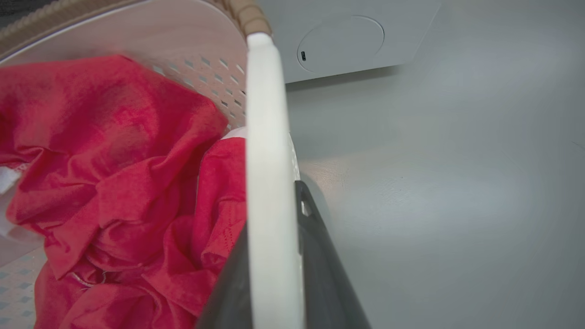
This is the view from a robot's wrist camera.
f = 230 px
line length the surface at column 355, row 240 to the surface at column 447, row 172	6.1 in
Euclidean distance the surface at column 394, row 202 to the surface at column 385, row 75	7.7 in
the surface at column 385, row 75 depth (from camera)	13.5 in
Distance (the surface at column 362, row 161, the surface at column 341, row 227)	3.9 in
